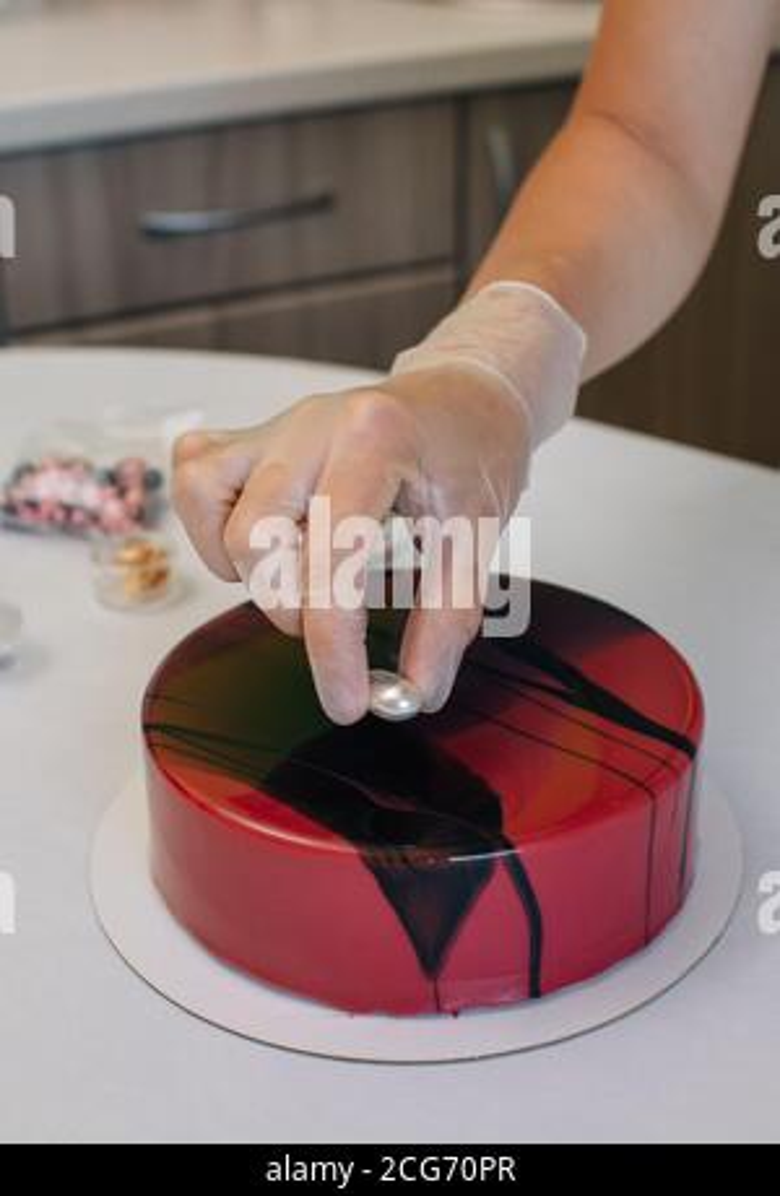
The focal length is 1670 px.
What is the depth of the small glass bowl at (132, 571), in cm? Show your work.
Edges: (94, 574), (181, 574)
Real size ≈ 4.5 cm
Size in pixels = 181 − 94 = 87 px
Depth = focal length × real size ÷ size in pixels = 1670 × 4.5 ÷ 87 = 86.4 cm
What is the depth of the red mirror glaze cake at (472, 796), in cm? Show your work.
Edges: (145, 775), (697, 775)
Real size ≈ 20.0 cm
Size in pixels = 697 − 145 = 552 px
Depth = focal length × real size ÷ size in pixels = 1670 × 20.0 ÷ 552 = 60.5 cm
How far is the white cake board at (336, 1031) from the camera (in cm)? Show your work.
Edges: (90, 892), (738, 905)
Real size ≈ 23.8 cm
Size in pixels = √((738 − 90)² + (905 − 892)²) = 648 px
Depth = focal length × real size ÷ size in pixels = 1670 × 23.8 ÷ 648 = 61.3 cm
